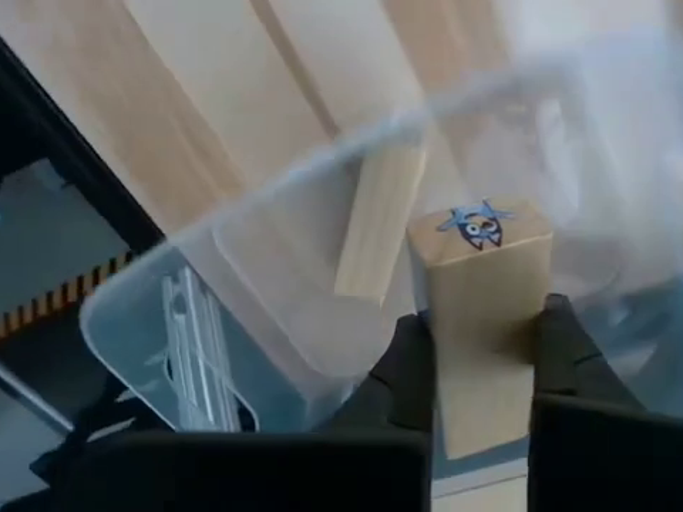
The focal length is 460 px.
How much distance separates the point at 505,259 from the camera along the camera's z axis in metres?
0.086

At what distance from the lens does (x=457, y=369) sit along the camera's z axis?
0.099 meters

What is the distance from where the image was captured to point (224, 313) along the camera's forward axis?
250 mm

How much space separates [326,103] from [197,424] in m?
0.150

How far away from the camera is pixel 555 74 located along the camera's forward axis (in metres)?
0.171

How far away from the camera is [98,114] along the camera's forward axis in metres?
0.210

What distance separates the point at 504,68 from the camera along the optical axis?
0.567 ft

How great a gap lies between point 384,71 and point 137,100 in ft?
0.347

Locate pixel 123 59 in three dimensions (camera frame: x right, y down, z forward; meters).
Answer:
(-0.088, -0.080, 0.195)

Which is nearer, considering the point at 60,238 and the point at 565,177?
the point at 565,177

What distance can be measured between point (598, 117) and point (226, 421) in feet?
0.686

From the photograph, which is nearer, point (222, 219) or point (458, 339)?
point (458, 339)

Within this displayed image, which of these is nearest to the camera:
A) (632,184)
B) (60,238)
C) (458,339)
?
(458,339)

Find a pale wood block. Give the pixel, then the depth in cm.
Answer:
(484, 307), 9.2 cm

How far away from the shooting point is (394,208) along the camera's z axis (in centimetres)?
20.5

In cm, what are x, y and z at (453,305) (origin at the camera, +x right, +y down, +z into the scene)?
(2.3, 1.0, 9.1)

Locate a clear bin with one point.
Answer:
[209,354]

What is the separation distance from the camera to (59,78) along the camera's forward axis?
0.204 metres

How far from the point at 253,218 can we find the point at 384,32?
0.335ft
